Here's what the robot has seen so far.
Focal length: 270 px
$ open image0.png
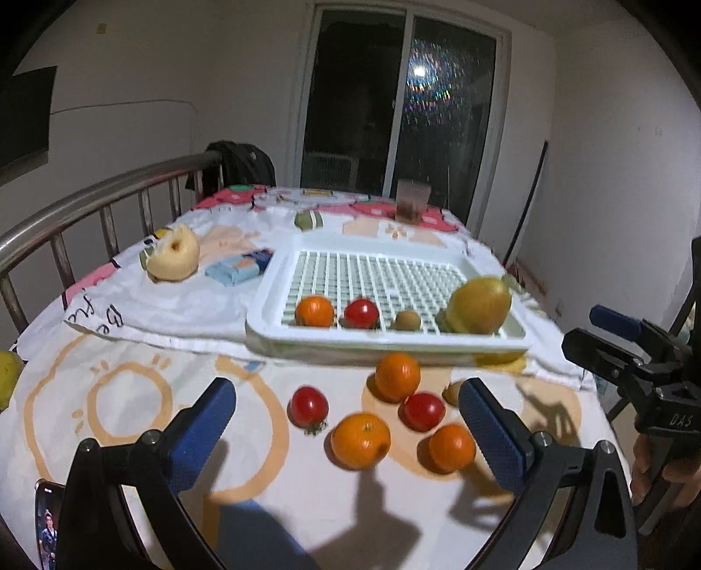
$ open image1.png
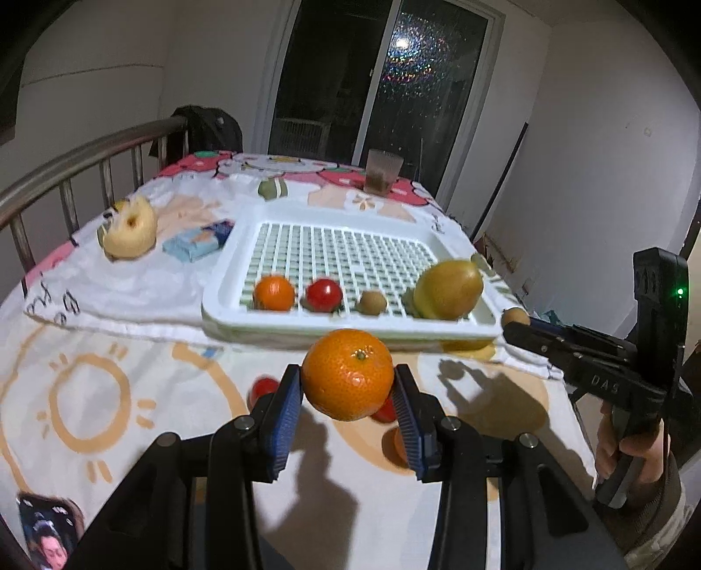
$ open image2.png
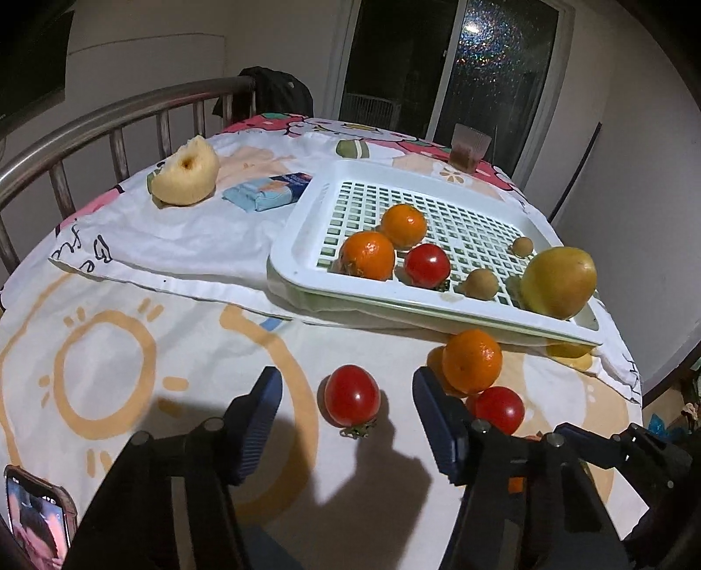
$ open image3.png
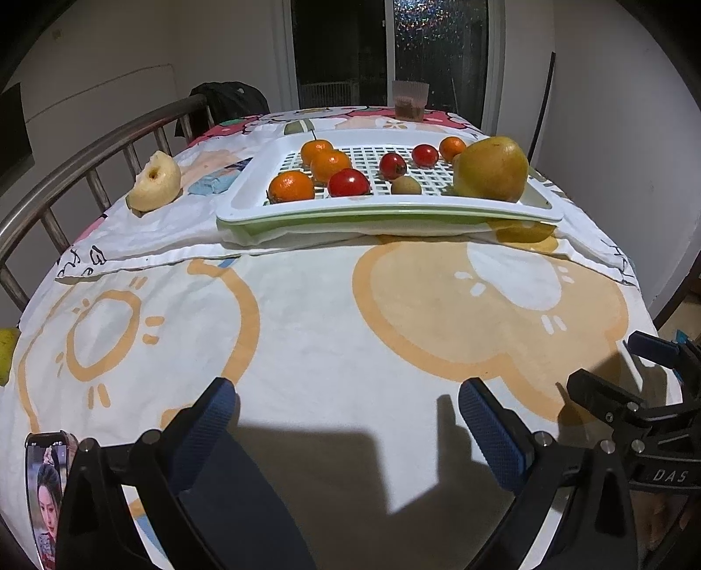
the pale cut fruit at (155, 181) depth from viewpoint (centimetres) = 25.7
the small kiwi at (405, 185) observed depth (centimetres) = 20.7
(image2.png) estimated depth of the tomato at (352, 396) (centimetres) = 12.3
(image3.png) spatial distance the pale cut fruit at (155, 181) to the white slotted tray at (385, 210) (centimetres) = 30.0
